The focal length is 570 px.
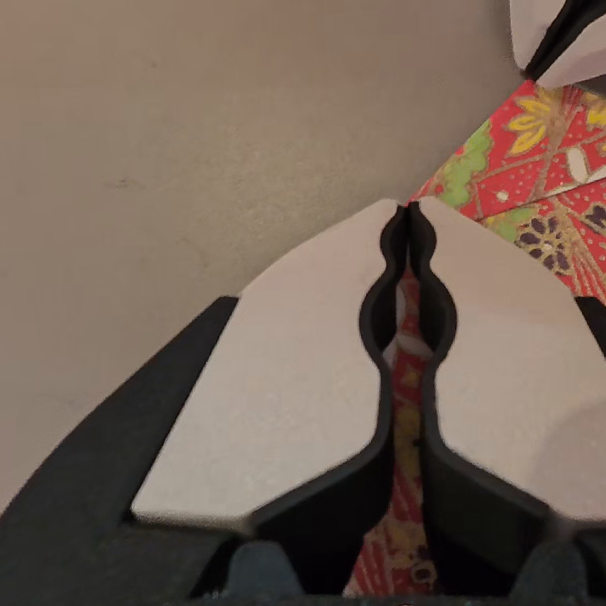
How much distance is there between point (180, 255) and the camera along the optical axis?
0.158m

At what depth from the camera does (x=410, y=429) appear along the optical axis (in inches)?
5.49

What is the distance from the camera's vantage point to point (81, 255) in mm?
166

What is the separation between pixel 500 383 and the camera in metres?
0.077

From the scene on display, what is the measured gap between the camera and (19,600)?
0.066 m

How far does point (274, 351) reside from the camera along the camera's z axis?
0.088 meters

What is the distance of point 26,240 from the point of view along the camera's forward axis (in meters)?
0.170
